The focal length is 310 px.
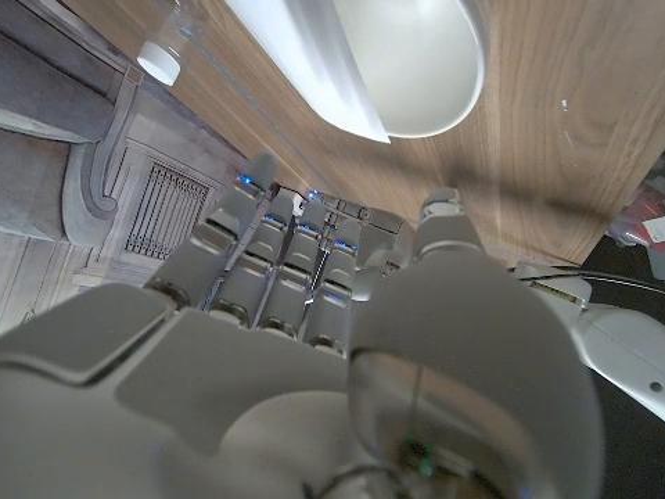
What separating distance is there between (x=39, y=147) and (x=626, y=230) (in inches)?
79.10

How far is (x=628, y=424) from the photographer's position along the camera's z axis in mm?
1535

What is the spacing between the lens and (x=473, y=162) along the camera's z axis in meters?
0.35

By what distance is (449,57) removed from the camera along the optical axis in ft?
0.63

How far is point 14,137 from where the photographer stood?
0.45 m

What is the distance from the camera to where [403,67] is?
0.719 ft

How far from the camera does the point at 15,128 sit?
0.45m

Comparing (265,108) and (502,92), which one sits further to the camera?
(265,108)

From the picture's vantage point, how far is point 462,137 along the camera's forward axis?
0.32 meters

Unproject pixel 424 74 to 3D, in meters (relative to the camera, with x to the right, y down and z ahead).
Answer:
(0.061, -0.108, 0.212)

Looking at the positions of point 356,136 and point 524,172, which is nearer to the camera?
point 524,172

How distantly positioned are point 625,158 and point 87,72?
72.3 cm

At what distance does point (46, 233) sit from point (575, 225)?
0.79 meters

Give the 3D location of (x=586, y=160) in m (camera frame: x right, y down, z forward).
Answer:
(0.213, -0.069, 0.271)

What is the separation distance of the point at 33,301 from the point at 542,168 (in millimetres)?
782

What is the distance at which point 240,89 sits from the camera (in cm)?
45.3

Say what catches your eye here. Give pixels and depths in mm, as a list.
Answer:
- bowl [414, 63]: 213 mm

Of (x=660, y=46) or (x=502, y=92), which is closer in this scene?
(x=660, y=46)
